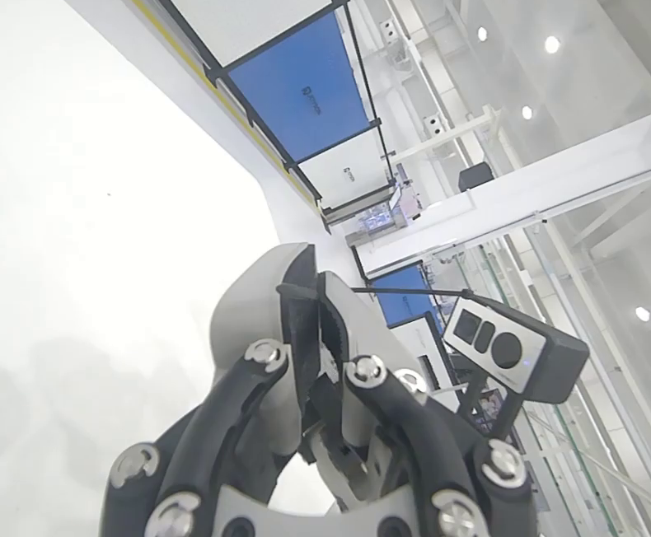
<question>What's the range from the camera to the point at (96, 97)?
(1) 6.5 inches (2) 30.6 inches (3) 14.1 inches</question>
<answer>3</answer>
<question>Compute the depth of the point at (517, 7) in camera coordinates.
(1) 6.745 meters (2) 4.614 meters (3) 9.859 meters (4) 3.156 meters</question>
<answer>2</answer>
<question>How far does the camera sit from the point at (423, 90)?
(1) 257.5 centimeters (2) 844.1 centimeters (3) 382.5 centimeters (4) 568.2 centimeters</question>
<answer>4</answer>
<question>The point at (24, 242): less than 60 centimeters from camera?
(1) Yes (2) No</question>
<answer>1</answer>
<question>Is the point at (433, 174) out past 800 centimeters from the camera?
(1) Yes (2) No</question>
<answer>2</answer>
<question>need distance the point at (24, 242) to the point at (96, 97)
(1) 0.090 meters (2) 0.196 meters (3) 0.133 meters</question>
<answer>2</answer>
